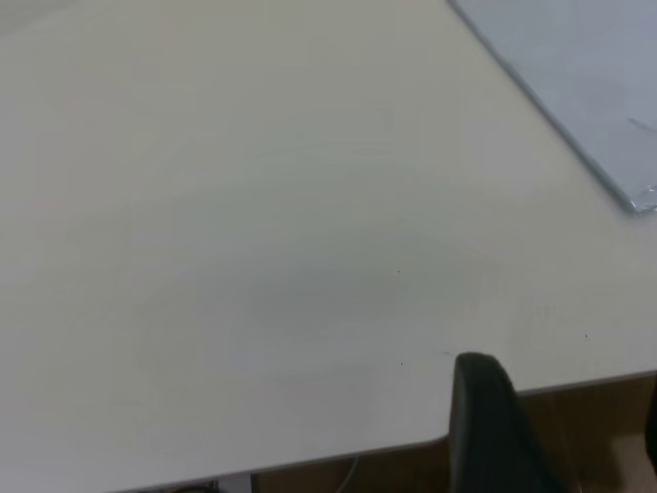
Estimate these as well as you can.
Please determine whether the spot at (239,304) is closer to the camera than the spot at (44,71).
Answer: Yes.
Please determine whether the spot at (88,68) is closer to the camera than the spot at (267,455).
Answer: No.
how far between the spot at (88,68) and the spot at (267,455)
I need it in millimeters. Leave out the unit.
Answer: 399
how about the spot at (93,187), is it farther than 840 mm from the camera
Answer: No.
